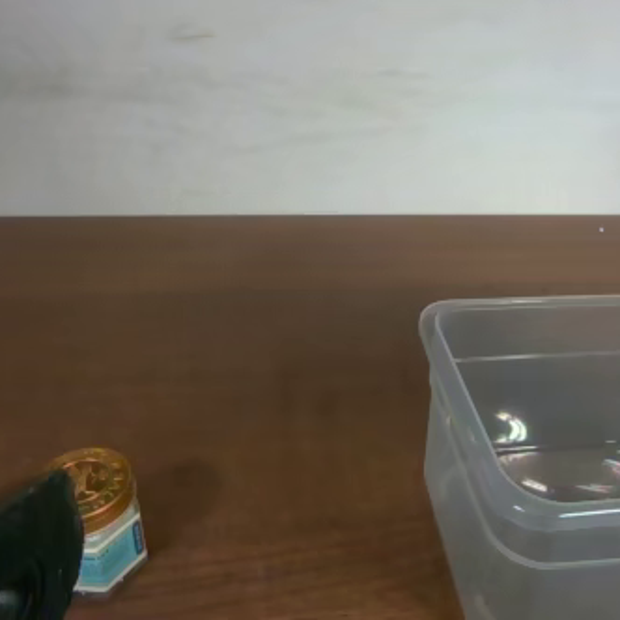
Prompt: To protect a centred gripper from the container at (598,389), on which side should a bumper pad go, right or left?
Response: right

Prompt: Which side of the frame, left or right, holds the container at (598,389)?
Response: right

